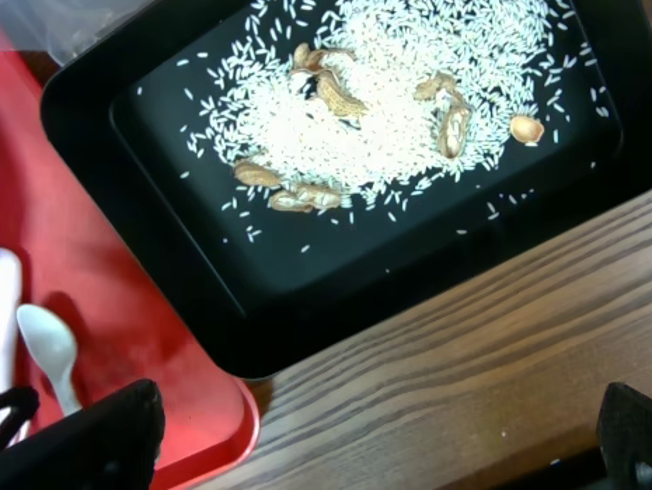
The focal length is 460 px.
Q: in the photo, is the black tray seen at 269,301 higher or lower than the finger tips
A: higher
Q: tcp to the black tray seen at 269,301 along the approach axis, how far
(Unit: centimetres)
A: 17.0
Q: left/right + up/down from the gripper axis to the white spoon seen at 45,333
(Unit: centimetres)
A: left: 21.6, down: 10.6
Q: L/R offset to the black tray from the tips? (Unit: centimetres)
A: left: 7.0
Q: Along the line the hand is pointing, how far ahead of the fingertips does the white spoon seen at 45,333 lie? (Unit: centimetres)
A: 16.4
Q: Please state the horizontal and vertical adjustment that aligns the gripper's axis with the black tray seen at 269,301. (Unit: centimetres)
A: left: 7.0, down: 8.4
